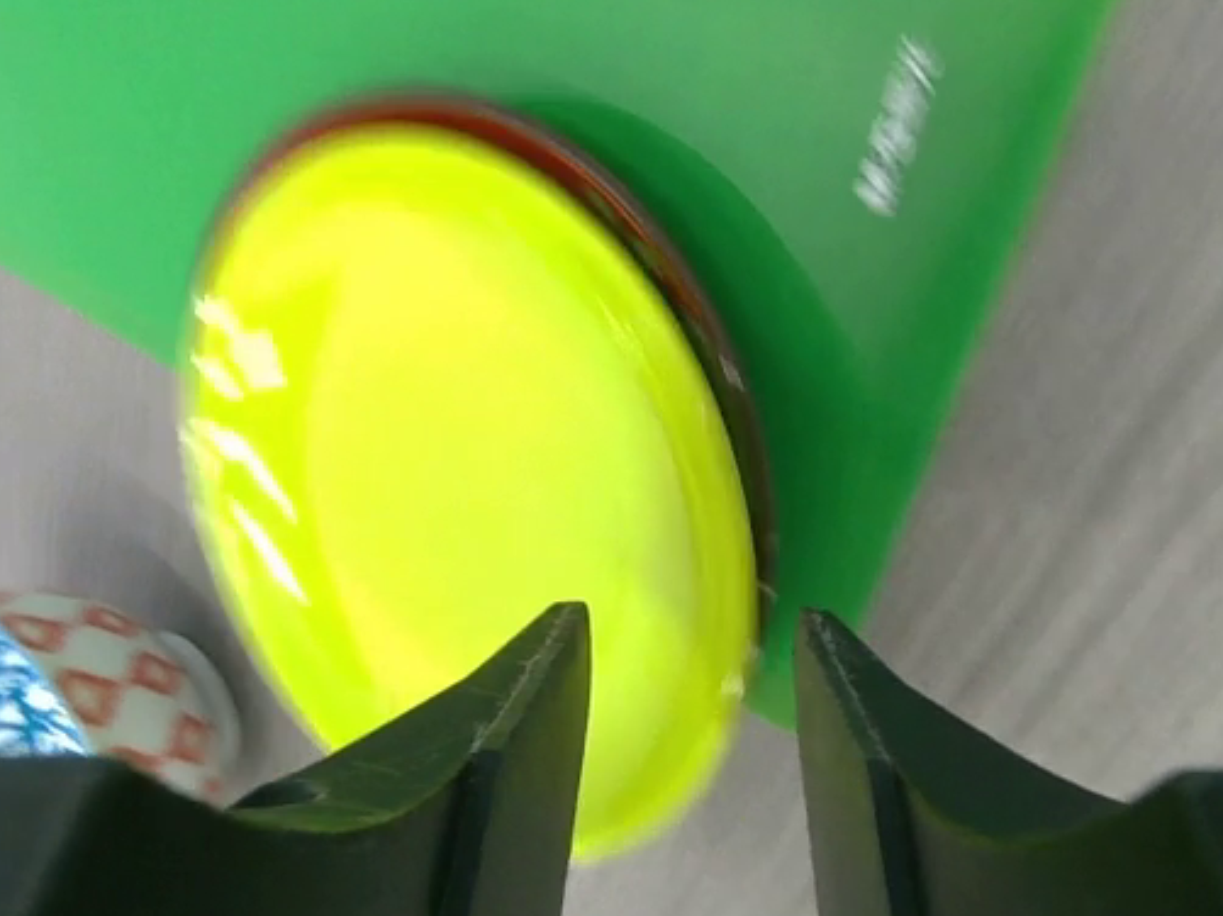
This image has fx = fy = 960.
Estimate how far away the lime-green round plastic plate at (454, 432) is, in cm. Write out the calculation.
Real size: about 14.7 cm
Edges: (287, 156), (650, 832)
Size in the image = sqrt((650 - 287)^2 + (832 - 156)^2) = 767 px
Depth = focal length * real size / size in the image = 960 * 14.7 / 767 = 18.4 cm
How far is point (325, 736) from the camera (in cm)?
23.0
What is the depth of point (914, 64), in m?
0.149
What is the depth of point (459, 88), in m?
0.193
